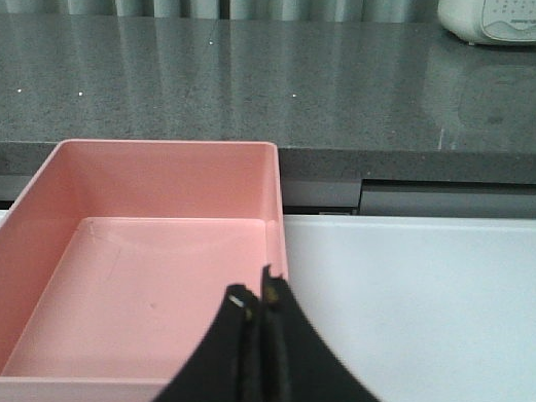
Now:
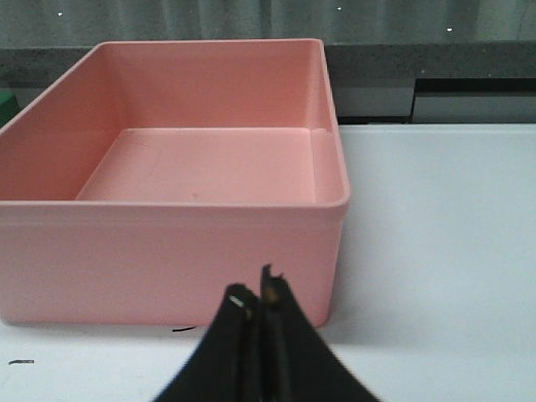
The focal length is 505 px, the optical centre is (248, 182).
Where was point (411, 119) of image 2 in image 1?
[358, 210]
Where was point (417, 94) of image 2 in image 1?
[364, 188]
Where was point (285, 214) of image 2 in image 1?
hidden
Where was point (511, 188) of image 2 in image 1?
[445, 298]
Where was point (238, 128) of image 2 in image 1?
[196, 218]
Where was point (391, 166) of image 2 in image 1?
[339, 268]
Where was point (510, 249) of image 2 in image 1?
[441, 370]
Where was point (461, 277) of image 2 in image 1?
out of view
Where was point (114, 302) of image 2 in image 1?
out of view
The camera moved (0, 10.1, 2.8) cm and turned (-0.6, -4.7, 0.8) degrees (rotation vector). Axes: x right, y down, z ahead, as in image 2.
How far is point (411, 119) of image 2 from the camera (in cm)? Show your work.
Same point in image 1: (358, 210)
Lens distortion: small
Without the rotation = (358, 210) rotated by (0.6, 4.7, -0.8) degrees = (403, 203)
Parallax in y = 203 − 119 = 84 px
Pixels from centre = 203 − 182 = 21 px
Depth = (focal length × move down − pixels from centre × move ahead) / parallax = (505 × 10.1 − 21 × 2.8) / 84 = (5100.5 − 58.8) / 84 = 5041.7 / 84 = 60.0 cm
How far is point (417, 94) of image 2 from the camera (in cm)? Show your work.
Same point in image 1: (364, 188)
Lens distortion: small
Without the rotation = (364, 188) rotated by (0.6, 4.7, -0.8) degrees = (409, 181)
Parallax in y = 181 − 94 = 87 px
Pixels from centre = 181 − 182 = -1 px
Depth = (focal length × move down − pixels from centre × move ahead) / parallax = (505 × 10.1 − (-1) × 2.8) / 87 = (5100.5 − (-2.8)) / 87 = 5103.3 / 87 = 58.7 cm
